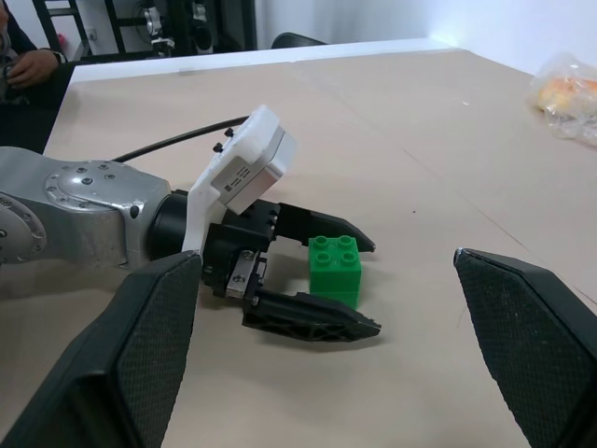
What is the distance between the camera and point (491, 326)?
84 mm.
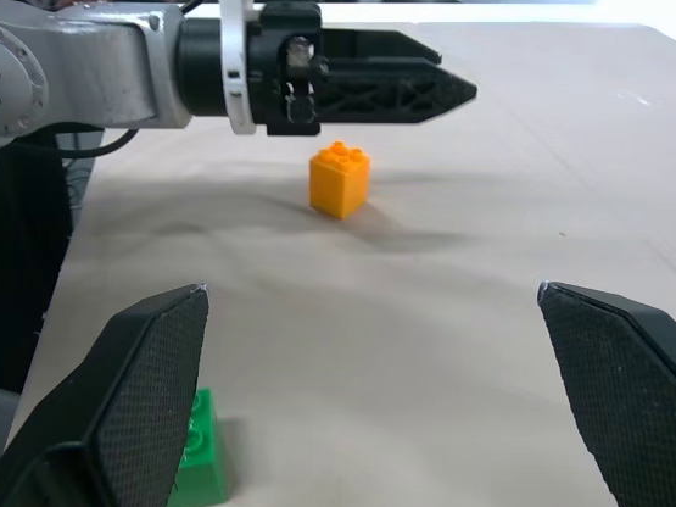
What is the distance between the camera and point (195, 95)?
239 mm.
